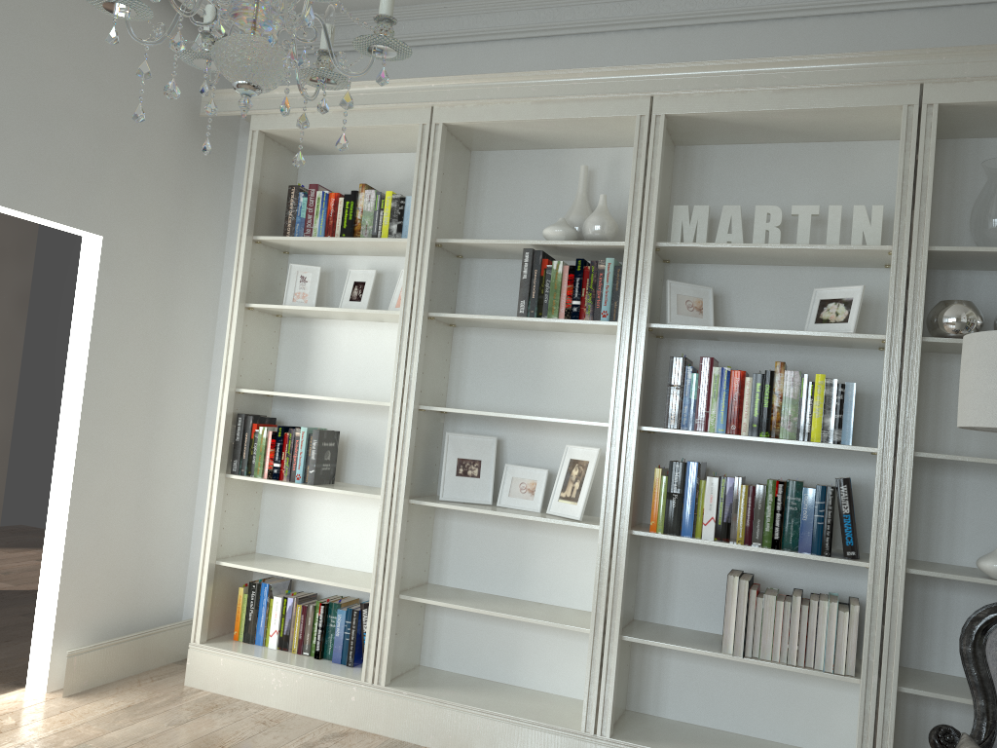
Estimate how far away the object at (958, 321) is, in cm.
309.8
